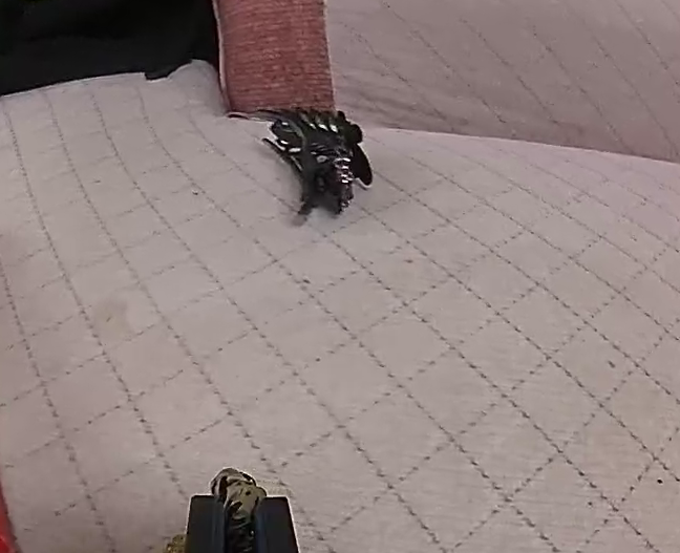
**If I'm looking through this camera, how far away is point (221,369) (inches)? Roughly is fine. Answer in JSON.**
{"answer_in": 11}

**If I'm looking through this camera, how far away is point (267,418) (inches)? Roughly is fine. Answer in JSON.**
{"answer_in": 10}

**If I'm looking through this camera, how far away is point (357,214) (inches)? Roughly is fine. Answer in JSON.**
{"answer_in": 15}

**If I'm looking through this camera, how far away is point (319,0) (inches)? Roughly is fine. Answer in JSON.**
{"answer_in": 18}

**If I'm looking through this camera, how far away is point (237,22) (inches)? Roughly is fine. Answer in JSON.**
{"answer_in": 20}

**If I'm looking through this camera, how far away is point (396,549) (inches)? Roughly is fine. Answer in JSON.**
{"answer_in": 9}

